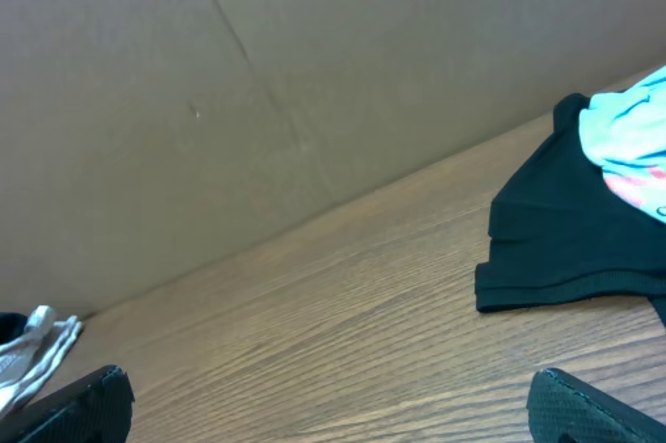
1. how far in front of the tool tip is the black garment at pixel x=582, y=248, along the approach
21.8 centimeters
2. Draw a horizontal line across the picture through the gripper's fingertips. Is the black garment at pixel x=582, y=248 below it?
no
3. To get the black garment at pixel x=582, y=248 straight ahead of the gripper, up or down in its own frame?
down
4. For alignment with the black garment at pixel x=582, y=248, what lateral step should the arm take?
right by 19.2 centimeters
